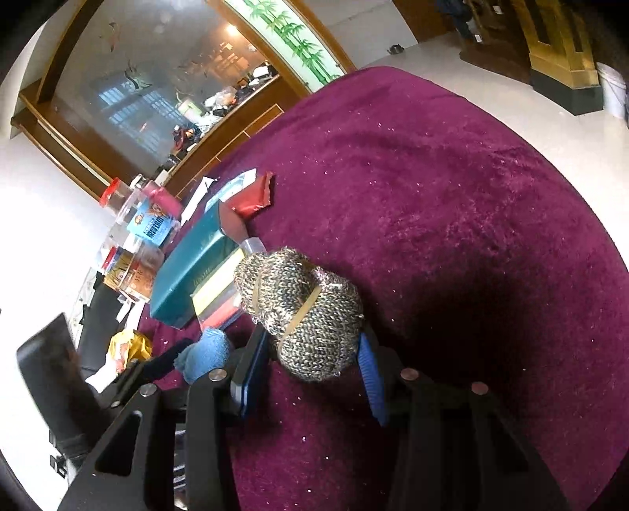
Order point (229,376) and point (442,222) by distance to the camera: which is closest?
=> point (229,376)
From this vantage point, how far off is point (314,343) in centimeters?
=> 9.4
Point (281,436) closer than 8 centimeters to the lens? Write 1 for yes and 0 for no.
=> 0
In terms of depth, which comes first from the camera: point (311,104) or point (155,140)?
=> point (311,104)
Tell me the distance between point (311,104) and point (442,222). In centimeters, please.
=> 44.1
